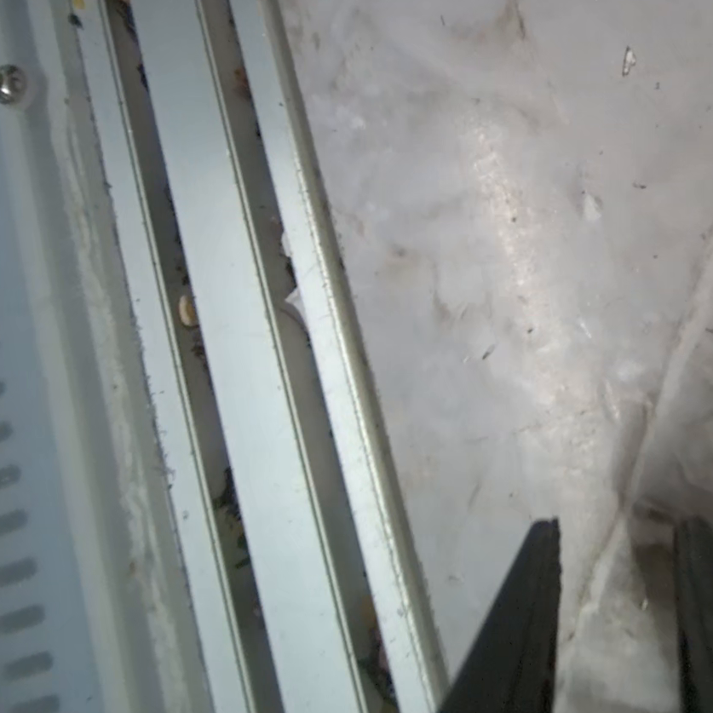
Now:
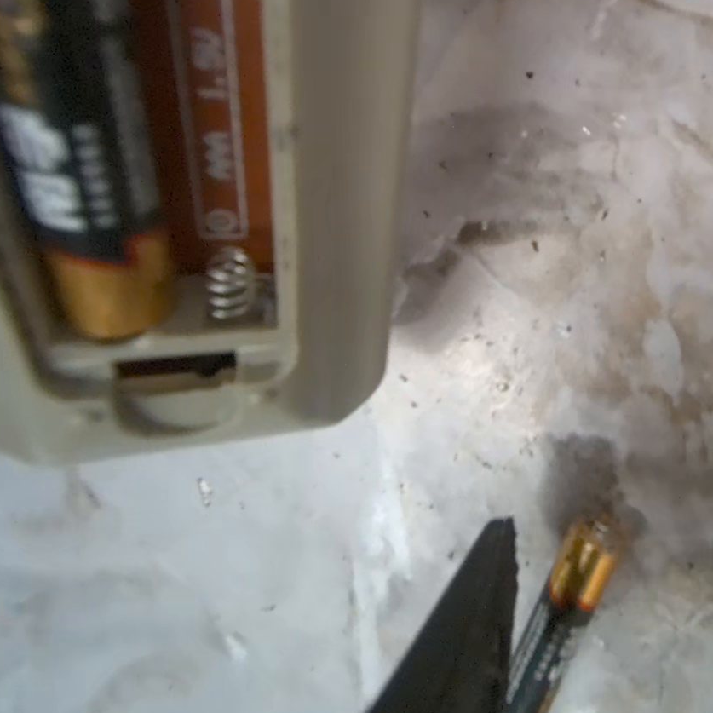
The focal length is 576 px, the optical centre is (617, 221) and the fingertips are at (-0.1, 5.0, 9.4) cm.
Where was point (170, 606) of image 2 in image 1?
[548, 149]
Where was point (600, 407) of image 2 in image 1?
out of view
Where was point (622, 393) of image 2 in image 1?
out of view
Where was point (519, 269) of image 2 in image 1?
out of view
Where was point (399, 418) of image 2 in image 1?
out of view
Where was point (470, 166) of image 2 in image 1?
out of view
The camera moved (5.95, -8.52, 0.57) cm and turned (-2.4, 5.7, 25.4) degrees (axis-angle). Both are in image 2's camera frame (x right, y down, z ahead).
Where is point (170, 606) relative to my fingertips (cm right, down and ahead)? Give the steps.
Same point in image 1: (548, 149)
Lens distortion: small
Without the rotation = (548, 149) rotated by (2.4, -5.7, -25.4) degrees = (460, 174)
Disparity in y = 174 - 606 = -432 px
Pixels from centre = 174 - 221 = -47 px
Depth = (focal length × move down - pixels from centre × move ahead) / disparity = (576 × (-8.52) - (-47) × 0.57) / (-432) = (-4907.52 - (-26.79)) / (-432) = -4880.73 / (-432) = 11.3 cm
Right of the camera ≈ -8.8 cm
Down from the camera ≈ 7.1 cm
Offset = (right, down, depth) - fingertips = (-8.8, 7.1, 11.3) - (-0.1, 5.0, 9.4) = (-8.7, 2.1, 1.9) cm
If I closed now, would that point be between the fingertips? no
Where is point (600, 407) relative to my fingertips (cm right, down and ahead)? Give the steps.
Same point in image 1: out of view, so can't triangulate
Depth by eye ≈ 10.8 cm
Right of the camera ≈ -0.3 cm
Down from the camera ≈ 3.3 cm
Offset = (right, down, depth) - fingertips = (-0.3, 3.3, 10.8) - (-0.1, 5.0, 9.4) = (-0.2, -1.7, 1.4) cm
If I closed now, would that point be between the fingertips? no
